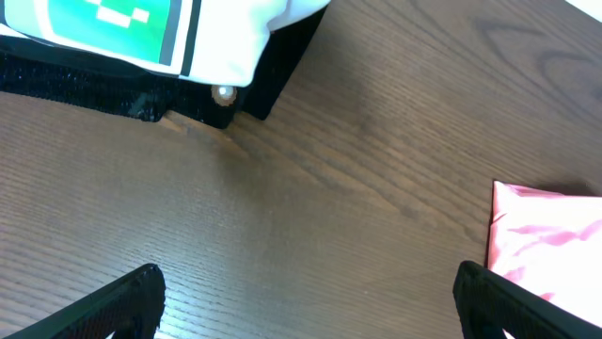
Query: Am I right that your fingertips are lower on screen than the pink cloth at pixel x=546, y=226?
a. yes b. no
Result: a
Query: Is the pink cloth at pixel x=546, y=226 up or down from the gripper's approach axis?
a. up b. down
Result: b
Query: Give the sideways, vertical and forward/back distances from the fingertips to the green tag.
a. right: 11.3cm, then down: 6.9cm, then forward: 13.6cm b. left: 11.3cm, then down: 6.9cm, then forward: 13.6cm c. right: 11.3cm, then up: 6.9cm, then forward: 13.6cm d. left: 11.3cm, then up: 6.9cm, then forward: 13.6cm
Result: d
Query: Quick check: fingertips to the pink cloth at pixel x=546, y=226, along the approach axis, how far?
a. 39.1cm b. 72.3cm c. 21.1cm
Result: c
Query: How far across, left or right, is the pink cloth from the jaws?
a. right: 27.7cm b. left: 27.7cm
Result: a
